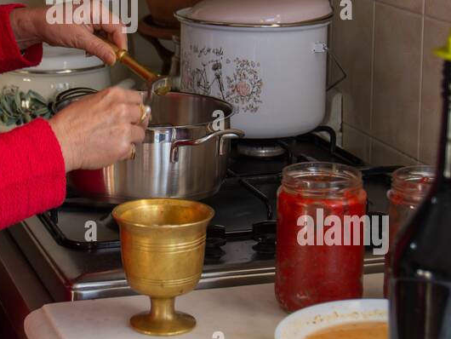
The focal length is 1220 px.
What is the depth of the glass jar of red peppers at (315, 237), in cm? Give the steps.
Edges: (321, 162), (318, 304)
Actual size ≈ 15.1 cm
Apparent size = √((321 - 318)² + (304 - 162)²) = 142 px
Depth = focal length · actual size / apparent size = 1220 · 15.1 / 142 = 129.7 cm
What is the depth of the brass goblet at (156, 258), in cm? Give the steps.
Edges: (162, 198), (162, 336)
Actual size ≈ 14.2 cm
Apparent size = 336 - 198 = 138 px
Depth = focal length · actual size / apparent size = 1220 · 14.2 / 138 = 125.5 cm
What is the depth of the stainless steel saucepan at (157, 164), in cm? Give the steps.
Edges: (68, 176), (227, 169)
Actual size ≈ 20.7 cm
Apparent size = √((227 - 68)² + (176 - 169)²) = 159 px
Depth = focal length · actual size / apparent size = 1220 · 20.7 / 159 = 158.8 cm
